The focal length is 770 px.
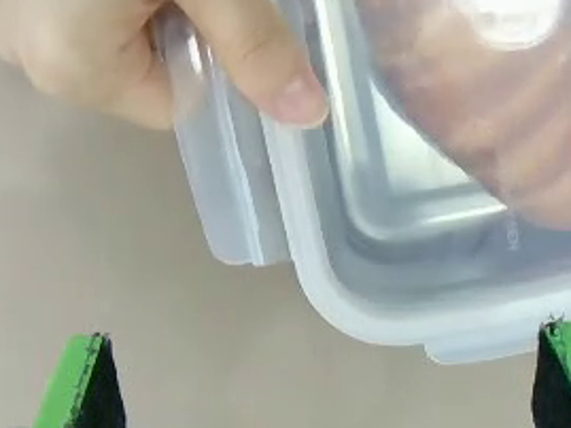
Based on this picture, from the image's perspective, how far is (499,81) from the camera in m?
0.239

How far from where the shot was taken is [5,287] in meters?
0.315

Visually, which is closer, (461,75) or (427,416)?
(461,75)

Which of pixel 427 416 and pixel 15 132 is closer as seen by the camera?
pixel 15 132

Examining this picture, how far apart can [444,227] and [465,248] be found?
0.047 feet

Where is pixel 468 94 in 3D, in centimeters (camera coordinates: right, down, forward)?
(5.9, -3.9, 24.4)

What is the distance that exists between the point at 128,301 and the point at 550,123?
18.0cm

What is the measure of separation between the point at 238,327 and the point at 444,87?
13.1 centimetres

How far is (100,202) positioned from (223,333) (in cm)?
7.3

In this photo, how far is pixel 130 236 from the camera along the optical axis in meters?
0.304

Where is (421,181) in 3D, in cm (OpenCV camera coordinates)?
(5.1, -1.2, 28.7)

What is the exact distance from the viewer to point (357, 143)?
0.283 metres

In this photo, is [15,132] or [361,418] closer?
[15,132]

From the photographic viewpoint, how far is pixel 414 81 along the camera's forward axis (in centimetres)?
25.1

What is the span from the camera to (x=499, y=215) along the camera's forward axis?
0.938ft

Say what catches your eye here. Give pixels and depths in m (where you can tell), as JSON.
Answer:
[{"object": "clear plastic snap lid", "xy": [268, 236]}, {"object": "shiny rectangular steel tin", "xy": [468, 26], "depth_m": 0.238}]

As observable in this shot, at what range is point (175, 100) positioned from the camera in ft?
0.709

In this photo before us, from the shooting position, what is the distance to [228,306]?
1.019ft
